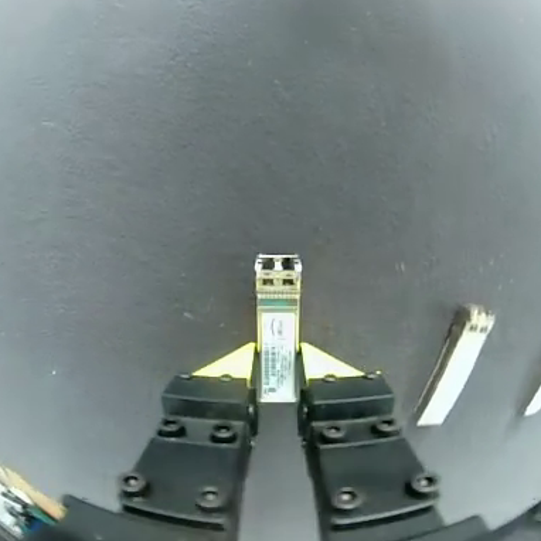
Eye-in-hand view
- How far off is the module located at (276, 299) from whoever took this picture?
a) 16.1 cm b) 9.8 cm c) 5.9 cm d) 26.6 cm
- b
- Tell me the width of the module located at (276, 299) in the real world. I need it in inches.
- 0.6 in
